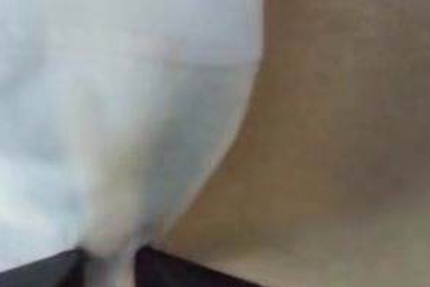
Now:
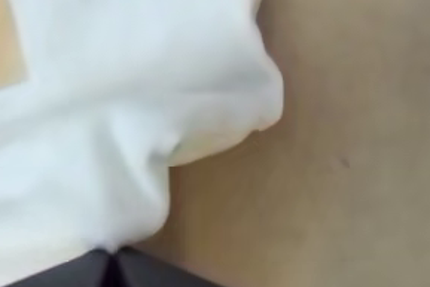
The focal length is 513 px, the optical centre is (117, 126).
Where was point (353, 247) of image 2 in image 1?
out of view
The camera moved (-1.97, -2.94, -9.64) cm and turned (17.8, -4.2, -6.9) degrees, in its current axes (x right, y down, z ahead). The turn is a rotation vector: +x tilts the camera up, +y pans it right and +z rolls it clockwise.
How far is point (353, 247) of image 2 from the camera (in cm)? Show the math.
Same point in image 1: out of view, so can't triangulate
Depth ~ 17.4 cm
